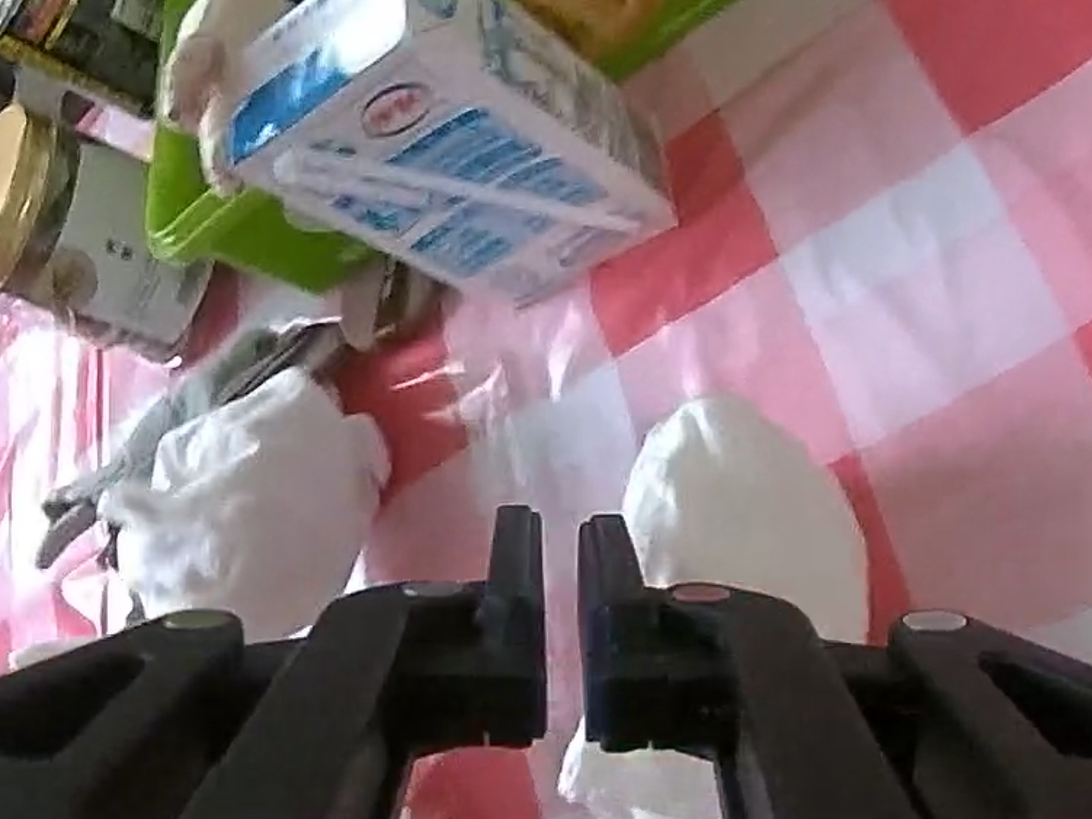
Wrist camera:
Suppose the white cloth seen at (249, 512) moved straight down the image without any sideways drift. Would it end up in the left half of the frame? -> Yes
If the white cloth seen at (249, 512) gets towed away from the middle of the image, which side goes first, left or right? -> Left
